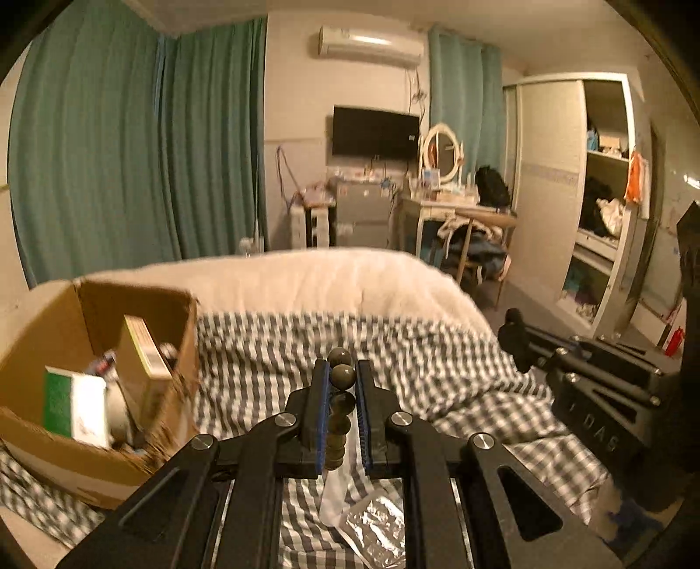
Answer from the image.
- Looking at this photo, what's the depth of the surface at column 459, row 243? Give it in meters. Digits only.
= 1.58
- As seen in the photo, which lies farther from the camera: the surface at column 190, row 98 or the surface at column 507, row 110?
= surface at column 507, row 110
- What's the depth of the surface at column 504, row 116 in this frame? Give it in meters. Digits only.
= 1.81
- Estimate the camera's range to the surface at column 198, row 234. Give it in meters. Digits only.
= 2.11
